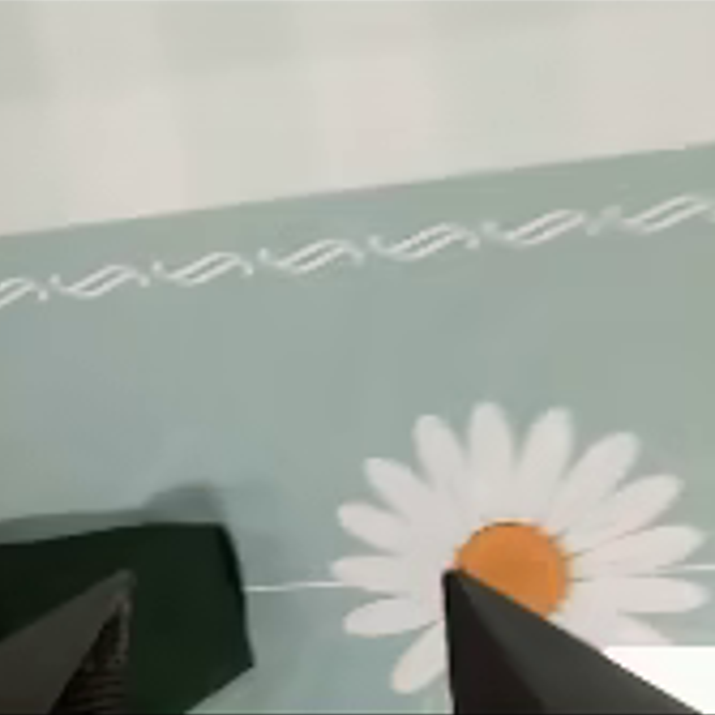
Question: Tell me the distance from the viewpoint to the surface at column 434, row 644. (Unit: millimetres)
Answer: 355

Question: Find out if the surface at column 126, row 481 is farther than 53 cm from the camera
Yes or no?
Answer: no

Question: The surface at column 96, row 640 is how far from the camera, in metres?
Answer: 0.159

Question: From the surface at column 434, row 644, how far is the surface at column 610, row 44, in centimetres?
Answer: 20.9

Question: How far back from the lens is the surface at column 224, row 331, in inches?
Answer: 13.1

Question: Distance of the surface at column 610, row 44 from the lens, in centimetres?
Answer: 30.4

